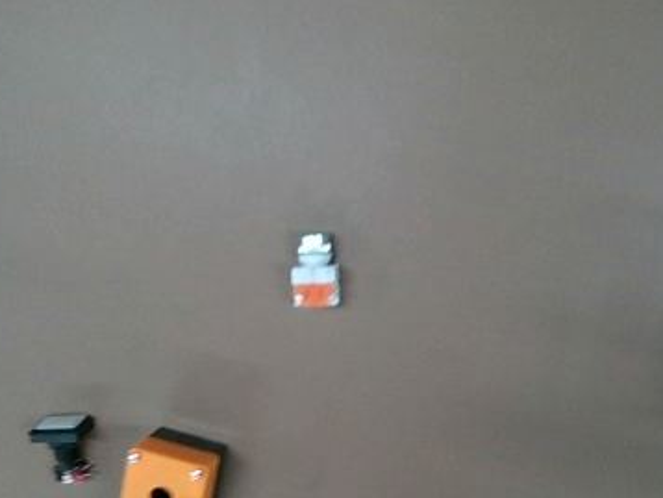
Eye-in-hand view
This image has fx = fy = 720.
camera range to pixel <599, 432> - 60.7 cm
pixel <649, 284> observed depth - 59.4 cm
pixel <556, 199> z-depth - 60.2 cm
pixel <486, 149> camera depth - 60.8 cm
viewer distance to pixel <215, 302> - 65.2 cm
